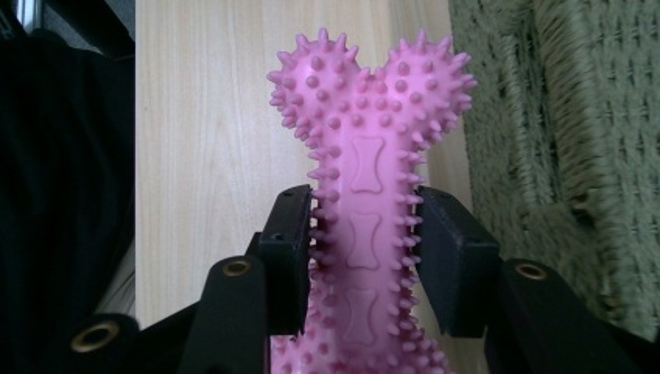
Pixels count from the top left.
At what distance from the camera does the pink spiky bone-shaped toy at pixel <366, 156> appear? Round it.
0.08m
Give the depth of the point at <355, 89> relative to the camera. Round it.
0.08m
